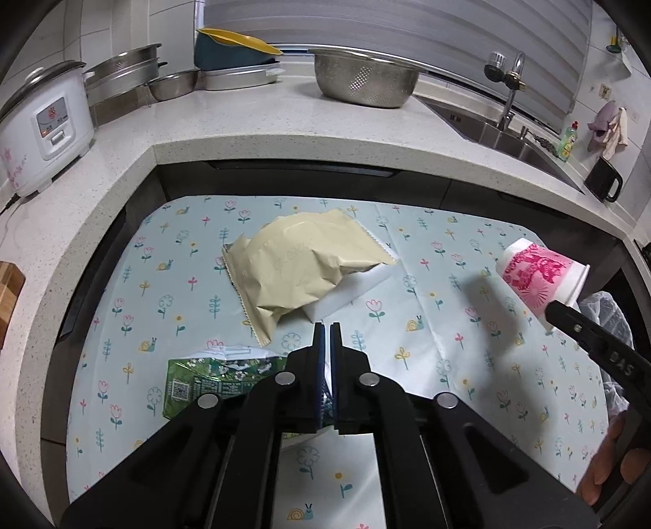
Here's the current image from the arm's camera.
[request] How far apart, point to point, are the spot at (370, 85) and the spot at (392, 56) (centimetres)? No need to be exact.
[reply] 46 cm
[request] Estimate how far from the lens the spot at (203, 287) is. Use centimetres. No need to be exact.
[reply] 23 cm
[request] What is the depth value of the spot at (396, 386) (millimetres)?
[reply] 73 mm
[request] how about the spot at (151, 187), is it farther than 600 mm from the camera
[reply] no
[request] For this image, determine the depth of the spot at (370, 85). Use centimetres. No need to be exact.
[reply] 40 cm
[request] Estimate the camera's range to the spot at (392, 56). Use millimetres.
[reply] 630 mm
